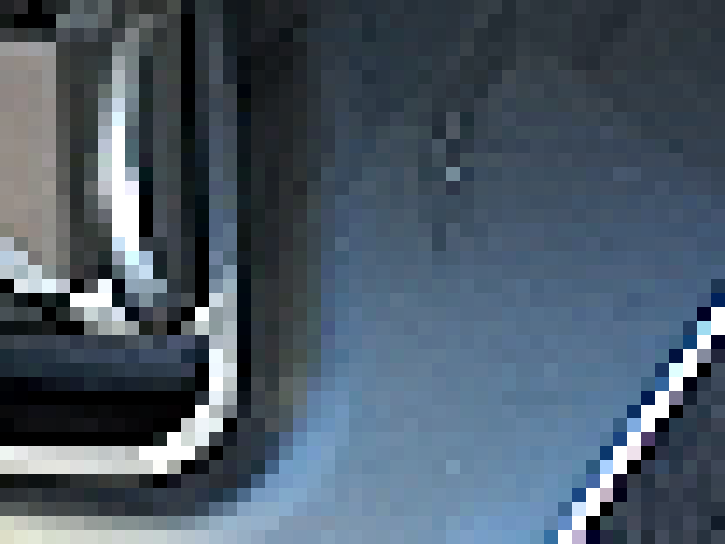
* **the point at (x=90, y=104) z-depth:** 34.6 cm.
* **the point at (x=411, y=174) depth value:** 40.9 cm.
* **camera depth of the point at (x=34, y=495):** 44.3 cm.
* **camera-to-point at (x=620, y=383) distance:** 39.4 cm.
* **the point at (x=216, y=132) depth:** 39.2 cm.
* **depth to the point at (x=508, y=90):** 40.1 cm.
